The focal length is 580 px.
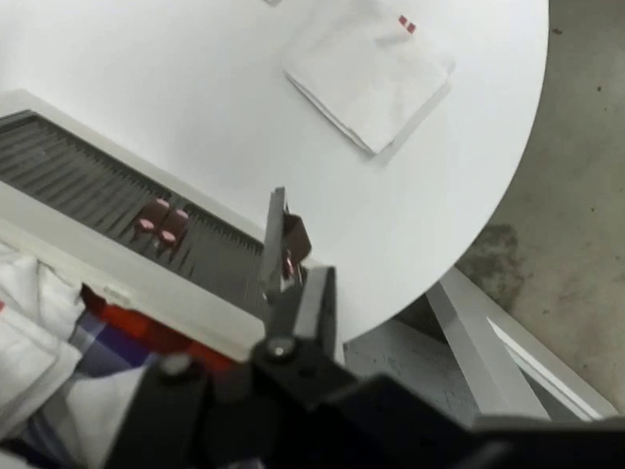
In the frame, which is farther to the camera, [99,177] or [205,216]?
[205,216]

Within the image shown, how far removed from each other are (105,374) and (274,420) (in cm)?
43.4

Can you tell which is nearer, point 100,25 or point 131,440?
point 131,440

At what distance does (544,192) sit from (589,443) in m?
1.744

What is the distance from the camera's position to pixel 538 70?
0.750 m

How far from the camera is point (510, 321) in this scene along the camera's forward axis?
1.696 metres

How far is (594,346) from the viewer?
74.08 inches

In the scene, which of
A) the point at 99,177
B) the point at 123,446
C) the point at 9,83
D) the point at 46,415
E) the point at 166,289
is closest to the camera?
the point at 123,446

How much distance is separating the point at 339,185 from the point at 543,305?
128.9cm

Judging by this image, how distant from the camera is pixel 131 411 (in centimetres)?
10.2

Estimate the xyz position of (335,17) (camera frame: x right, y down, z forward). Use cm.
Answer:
(3.0, -27.0, 72.4)

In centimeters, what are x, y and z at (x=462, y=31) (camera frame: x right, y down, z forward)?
(19.5, -26.5, 73.5)

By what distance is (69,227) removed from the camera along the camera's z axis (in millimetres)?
543

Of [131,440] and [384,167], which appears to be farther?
[384,167]

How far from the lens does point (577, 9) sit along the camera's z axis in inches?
58.85

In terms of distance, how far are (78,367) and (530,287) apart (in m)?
1.582

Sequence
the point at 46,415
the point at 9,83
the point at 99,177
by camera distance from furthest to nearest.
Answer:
1. the point at 9,83
2. the point at 99,177
3. the point at 46,415

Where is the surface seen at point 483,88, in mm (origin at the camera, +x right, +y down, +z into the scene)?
(230, -197, 759)

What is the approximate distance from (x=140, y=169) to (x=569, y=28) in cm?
127.6

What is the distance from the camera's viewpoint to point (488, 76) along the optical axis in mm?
754

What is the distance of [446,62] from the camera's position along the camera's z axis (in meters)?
0.741

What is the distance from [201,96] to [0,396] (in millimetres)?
440

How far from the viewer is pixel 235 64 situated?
29.69 inches
